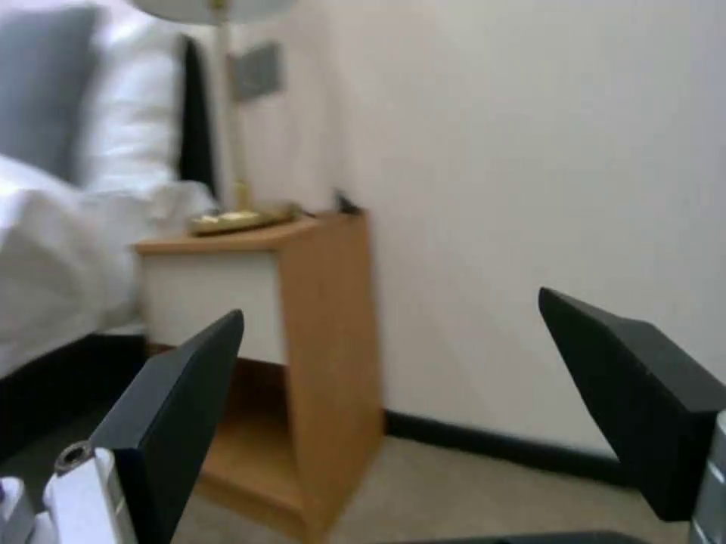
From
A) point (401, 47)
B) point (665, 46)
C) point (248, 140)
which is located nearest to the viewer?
point (665, 46)

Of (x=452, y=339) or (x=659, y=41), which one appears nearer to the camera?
(x=659, y=41)

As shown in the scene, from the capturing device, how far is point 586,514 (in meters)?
0.667

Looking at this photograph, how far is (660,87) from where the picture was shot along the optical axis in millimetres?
587

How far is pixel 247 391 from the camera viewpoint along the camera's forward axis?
101.7cm

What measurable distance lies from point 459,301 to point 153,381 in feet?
2.493

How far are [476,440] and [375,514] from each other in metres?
0.262

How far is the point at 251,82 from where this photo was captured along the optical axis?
0.973 metres

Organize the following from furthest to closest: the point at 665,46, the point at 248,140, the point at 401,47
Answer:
1. the point at 248,140
2. the point at 401,47
3. the point at 665,46

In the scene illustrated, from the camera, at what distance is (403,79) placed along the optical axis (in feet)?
2.571

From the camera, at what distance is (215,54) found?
101.7 centimetres

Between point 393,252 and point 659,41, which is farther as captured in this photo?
point 393,252

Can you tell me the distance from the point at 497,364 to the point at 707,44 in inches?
20.50

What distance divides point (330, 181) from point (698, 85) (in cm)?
68.6

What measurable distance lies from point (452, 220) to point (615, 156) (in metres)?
0.294

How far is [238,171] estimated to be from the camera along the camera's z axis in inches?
30.79

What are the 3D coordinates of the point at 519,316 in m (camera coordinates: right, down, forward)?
(0.317, 0.073, 0.748)

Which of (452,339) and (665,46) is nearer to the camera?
(665,46)

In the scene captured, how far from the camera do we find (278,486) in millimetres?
721

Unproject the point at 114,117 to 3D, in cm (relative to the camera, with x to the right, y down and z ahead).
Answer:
(-60.2, -27.5, 89.9)

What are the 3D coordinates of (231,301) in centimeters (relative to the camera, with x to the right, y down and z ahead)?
(-22.7, 4.4, 64.7)

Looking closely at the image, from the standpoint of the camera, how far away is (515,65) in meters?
0.680

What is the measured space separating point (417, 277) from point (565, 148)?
34.6cm
